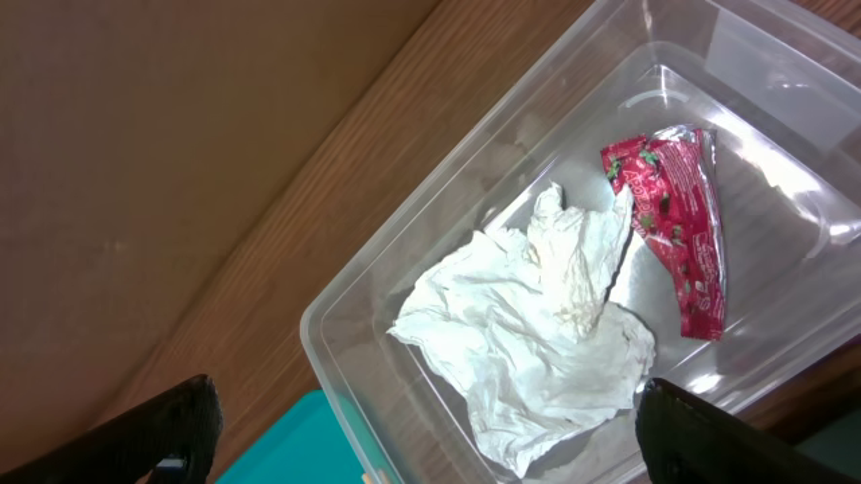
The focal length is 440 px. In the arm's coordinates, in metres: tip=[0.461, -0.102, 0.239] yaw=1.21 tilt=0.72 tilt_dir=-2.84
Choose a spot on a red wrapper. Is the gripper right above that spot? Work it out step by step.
Red wrapper: at (662, 163)
Where the gripper would land: (584, 330)
Gap right in the image ≈ 0.049 m
Gap up in the image ≈ 0.107 m
Image right, in the arm's axes = (cos(yaw), sin(yaw)) = (cos(1.21), sin(1.21)) = (0.353, 0.936)
Image up, in the arm's axes = (-sin(yaw), cos(yaw)) = (-0.936, 0.353)
Move = gap right × image right + gap up × image up = 0.049 × (0.353, 0.936) + 0.107 × (-0.936, 0.353) = (-0.083, 0.084) m
Goal = tip + move = (0.461, -0.102) + (-0.083, 0.084) = (0.378, -0.018) m
Distance to move = √((-0.083)² + 0.084²) = 0.118 m
Lined up (within 0.02 m)? 0.118 ≥ 0.02, so no
